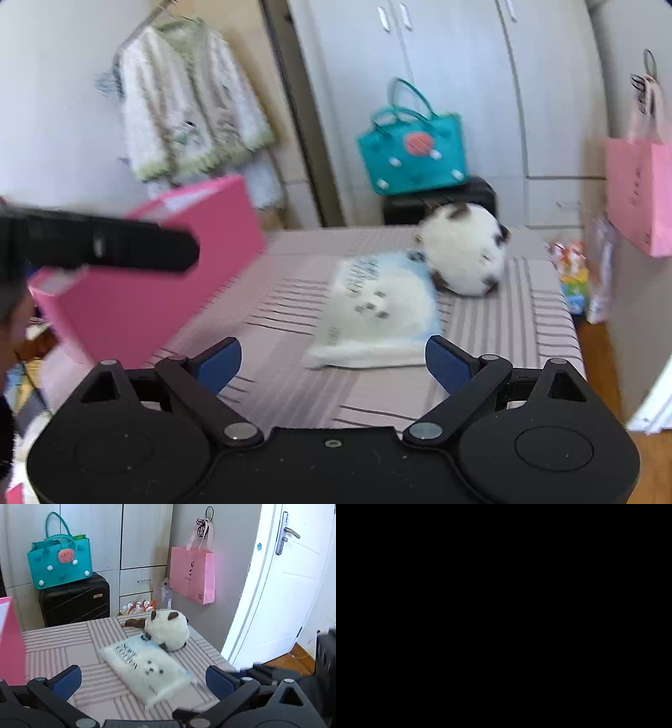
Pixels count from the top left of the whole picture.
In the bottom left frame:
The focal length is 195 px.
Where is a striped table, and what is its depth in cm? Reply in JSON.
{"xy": [77, 654], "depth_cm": 33.4}
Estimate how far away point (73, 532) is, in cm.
91.1
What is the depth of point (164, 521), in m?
1.122
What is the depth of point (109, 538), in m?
1.024
